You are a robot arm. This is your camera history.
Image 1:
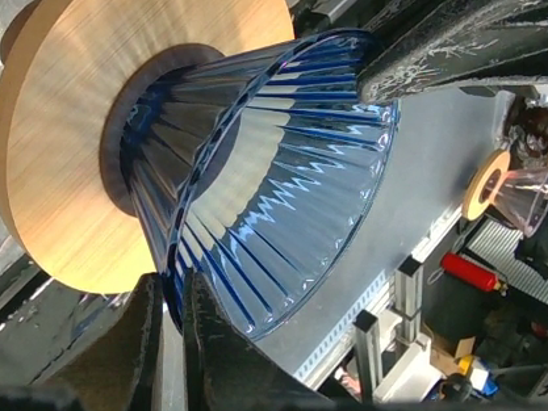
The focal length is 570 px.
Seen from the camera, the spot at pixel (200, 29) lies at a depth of 0.171 metres.
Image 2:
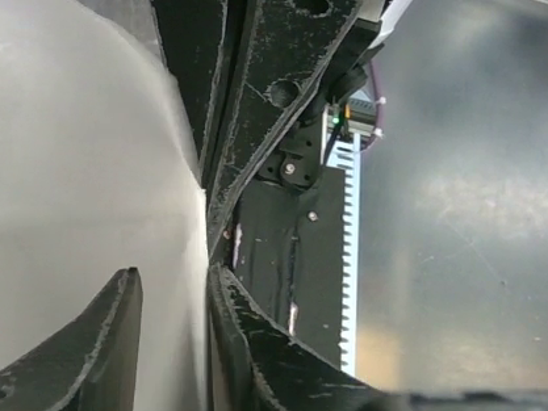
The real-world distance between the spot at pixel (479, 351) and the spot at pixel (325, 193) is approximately 0.220 metres.
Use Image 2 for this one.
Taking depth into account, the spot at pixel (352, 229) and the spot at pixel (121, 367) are 0.514 metres apart.
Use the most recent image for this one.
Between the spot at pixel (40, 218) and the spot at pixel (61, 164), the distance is 0.019 metres.
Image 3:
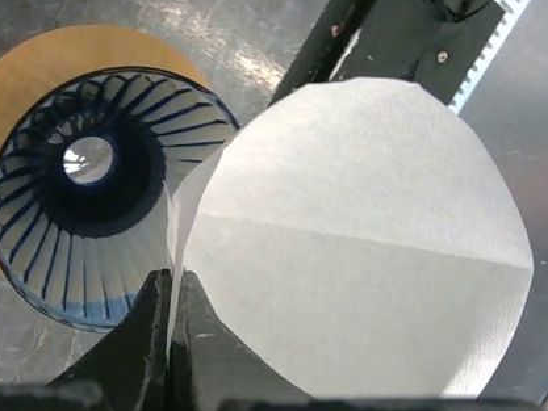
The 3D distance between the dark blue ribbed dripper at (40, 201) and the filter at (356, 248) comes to 0.141 metres.
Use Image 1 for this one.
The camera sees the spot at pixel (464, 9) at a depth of 0.137 metres.
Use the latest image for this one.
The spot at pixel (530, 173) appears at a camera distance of 0.577 metres.
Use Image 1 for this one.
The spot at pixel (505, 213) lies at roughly 1.000 metres from the camera.
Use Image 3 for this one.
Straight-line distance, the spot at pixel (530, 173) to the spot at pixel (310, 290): 0.501 metres.
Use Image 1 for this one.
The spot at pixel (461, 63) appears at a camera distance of 0.158 metres.
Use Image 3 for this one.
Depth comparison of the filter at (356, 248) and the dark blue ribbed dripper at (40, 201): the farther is the dark blue ribbed dripper.
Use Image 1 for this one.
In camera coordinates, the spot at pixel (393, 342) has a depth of 1.055 metres.
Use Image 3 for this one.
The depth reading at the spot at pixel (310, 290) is 0.133 metres.
